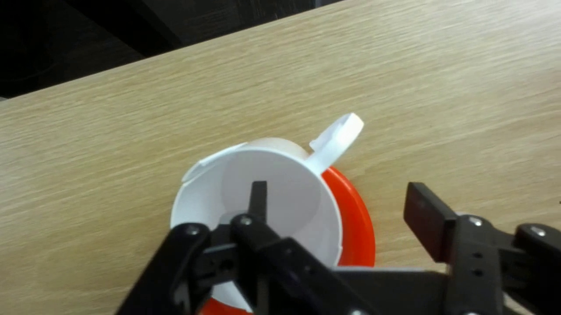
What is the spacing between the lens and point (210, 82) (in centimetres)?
23.5

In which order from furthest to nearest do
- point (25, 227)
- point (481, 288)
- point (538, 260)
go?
point (25, 227) > point (538, 260) > point (481, 288)

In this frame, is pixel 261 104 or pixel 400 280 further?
pixel 261 104

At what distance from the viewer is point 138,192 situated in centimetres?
23.7

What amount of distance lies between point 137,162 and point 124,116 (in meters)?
0.036

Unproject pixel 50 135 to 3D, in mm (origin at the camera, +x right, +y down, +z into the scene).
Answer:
(-174, -18, 243)

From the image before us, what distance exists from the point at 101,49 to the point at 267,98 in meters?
0.990

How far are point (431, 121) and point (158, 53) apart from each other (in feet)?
2.460

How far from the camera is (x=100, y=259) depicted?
23.7 cm

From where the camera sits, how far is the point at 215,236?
0.119 meters

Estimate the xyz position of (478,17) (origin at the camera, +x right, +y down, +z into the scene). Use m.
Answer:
(0.136, -0.098, 0.221)

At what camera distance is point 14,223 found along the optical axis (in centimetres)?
24.3

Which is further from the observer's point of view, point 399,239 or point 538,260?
point 399,239

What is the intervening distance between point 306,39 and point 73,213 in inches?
8.43

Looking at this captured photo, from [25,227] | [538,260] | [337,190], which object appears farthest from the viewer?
[25,227]

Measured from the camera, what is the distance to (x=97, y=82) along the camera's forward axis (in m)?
0.242

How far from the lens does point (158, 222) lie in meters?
0.236

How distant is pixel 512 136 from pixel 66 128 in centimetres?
31.9

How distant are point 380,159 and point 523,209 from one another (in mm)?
100

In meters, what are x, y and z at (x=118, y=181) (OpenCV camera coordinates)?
(-0.120, 0.017, 0.238)

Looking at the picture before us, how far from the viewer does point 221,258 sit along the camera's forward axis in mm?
114

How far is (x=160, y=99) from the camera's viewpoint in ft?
0.780
